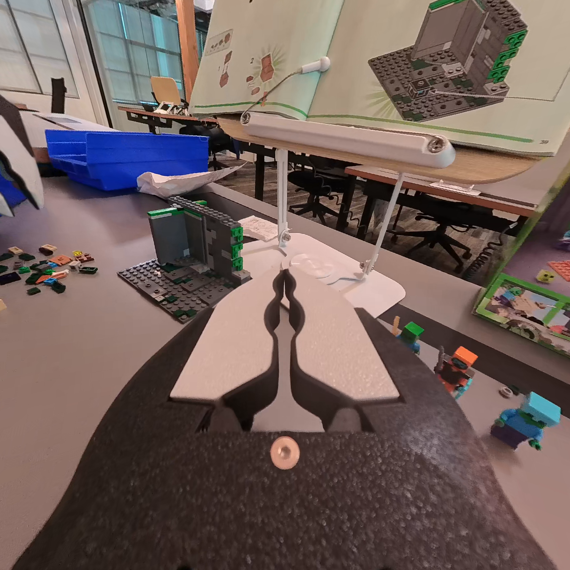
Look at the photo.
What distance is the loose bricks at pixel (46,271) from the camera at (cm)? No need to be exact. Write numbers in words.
twenty-seven centimetres

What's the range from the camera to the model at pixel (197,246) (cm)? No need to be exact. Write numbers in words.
thirty-one centimetres

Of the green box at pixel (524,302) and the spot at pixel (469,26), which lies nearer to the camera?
the spot at pixel (469,26)

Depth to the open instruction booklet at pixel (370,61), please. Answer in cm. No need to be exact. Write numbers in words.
twenty-one centimetres

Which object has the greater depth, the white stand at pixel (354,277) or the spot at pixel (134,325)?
the white stand at pixel (354,277)

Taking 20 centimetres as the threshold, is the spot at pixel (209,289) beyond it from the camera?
yes

